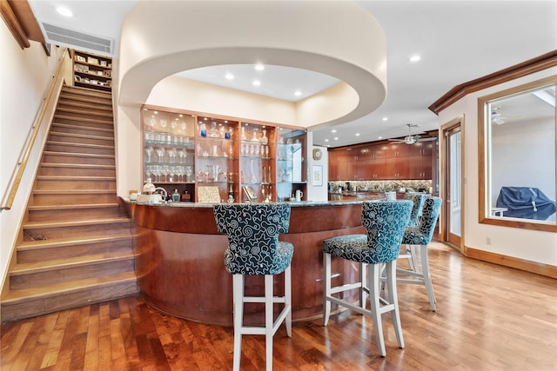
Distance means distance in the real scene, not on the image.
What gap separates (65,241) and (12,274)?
1.78ft

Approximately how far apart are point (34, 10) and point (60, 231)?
229cm

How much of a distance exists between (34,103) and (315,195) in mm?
5334

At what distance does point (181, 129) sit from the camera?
4.01 m

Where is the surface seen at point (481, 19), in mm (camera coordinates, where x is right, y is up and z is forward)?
(1954, 1598, 2482)

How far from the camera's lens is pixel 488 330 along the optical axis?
210cm

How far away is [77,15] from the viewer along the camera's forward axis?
2271mm

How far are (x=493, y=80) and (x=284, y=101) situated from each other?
130 inches

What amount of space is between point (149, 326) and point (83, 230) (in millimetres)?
1791

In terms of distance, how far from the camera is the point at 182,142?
4004 mm

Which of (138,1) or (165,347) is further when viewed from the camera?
(138,1)

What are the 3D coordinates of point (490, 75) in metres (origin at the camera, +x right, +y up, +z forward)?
(3.14, 1.64, 3.82)

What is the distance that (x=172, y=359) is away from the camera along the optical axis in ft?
5.78

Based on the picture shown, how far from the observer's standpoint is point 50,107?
4215 mm

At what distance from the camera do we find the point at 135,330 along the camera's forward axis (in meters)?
2.11

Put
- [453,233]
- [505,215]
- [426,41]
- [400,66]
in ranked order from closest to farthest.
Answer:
[426,41]
[400,66]
[505,215]
[453,233]

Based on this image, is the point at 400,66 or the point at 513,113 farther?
the point at 513,113

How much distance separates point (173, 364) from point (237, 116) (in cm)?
360

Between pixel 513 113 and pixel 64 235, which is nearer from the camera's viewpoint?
pixel 64 235

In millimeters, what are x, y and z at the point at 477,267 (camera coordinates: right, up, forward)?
(2895, -1191, 3760)

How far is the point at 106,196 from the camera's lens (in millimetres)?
3805

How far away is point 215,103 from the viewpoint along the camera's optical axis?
422 centimetres

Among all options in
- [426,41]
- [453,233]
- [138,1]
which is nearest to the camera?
[138,1]
